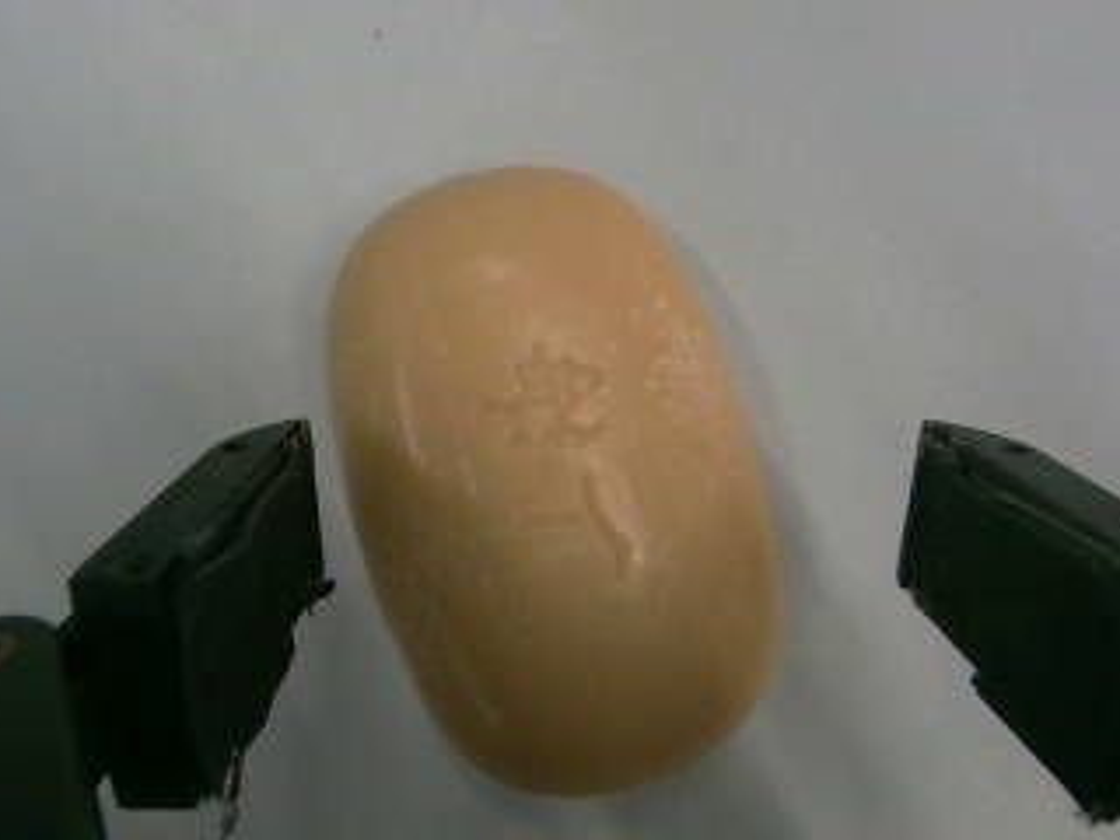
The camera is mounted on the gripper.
Operator: Quick question, how long is the pale orange oval soap bar (inches)?
Robot: 3.5 inches.
Operator: How much is the width of the pale orange oval soap bar (inches)?
Robot: 2.2 inches.
Operator: So how far away from us is the pale orange oval soap bar in this picture (inches)?
Robot: 3.9 inches.
